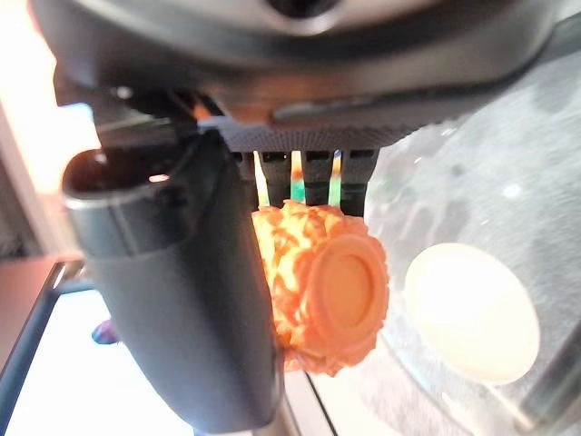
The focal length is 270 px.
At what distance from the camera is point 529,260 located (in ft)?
0.994

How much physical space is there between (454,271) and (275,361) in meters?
0.383

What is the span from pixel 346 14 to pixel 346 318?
92 mm

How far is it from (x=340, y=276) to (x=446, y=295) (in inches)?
14.65

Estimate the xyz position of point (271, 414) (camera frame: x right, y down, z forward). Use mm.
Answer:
(-4, 57, 82)

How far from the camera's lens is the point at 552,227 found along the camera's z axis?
0.917 feet

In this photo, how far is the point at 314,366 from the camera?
3.76 inches

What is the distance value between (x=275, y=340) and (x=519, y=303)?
35.7 centimetres

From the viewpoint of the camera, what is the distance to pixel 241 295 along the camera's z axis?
0.067m

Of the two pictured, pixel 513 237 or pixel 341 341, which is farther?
pixel 513 237

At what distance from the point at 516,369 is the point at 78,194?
0.445 metres

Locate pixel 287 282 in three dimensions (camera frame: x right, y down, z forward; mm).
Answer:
(0, 21, 100)

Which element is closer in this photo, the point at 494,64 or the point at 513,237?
the point at 494,64

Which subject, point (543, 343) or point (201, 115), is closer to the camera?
point (201, 115)

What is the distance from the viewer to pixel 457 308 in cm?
38.4

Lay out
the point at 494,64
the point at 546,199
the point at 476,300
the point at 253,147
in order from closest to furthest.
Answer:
the point at 494,64, the point at 253,147, the point at 546,199, the point at 476,300

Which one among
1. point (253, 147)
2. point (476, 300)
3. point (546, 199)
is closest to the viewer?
point (253, 147)

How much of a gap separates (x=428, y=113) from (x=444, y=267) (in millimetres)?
394

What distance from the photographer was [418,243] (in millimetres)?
449

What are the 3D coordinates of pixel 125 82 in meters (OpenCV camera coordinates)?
(-0.030, -0.027, 0.051)

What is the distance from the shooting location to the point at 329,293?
10.1 cm

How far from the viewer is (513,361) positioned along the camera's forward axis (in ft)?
1.047

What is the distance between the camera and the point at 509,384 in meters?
0.347
